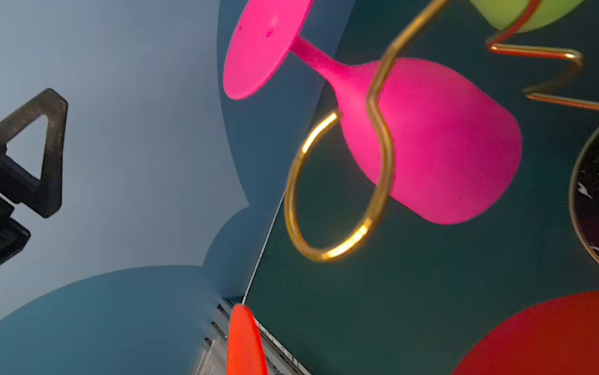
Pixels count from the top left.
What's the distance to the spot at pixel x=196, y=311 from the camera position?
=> 74.4 cm
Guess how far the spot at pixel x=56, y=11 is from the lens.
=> 55.1 cm
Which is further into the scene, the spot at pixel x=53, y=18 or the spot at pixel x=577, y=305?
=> the spot at pixel x=53, y=18
